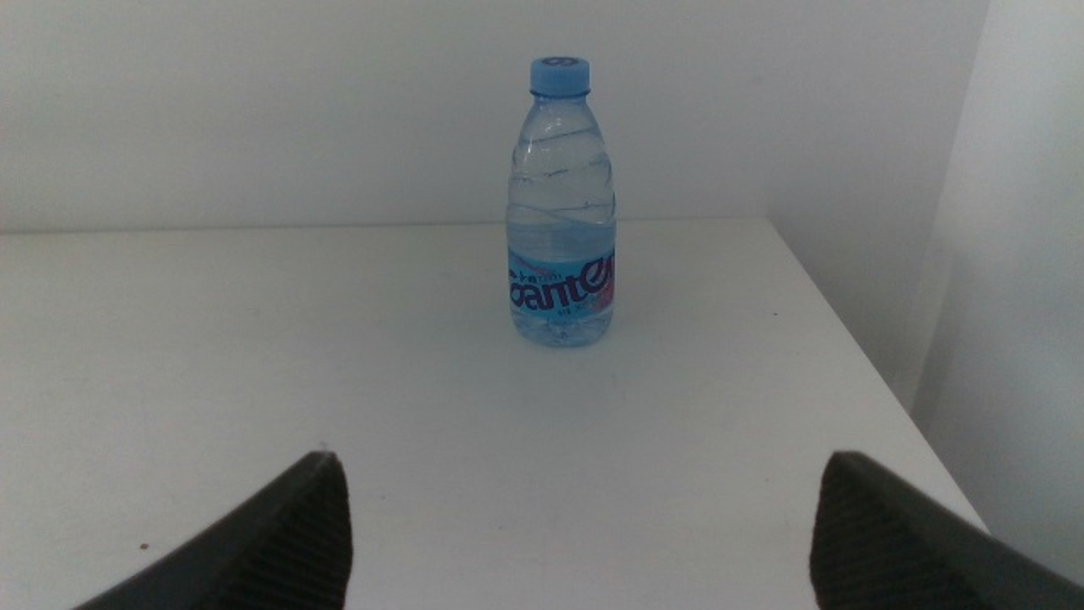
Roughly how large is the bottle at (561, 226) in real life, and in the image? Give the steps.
Physical size ~ 16.3 cm
Edge pixels: (561, 58), (561, 344)
Apparent size = 344 - 58 = 286 px
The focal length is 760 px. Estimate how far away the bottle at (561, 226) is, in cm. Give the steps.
Distance from the camera = focal length * physical size / apparent size = 760 * 16.3 / 286 = 43.3 cm
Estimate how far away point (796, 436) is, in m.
0.39
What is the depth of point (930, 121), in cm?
60.0
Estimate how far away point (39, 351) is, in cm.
46.1
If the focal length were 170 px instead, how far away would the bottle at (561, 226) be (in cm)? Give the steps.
Distance from the camera = focal length * physical size / apparent size = 170 * 16.3 / 286 = 9.7 cm
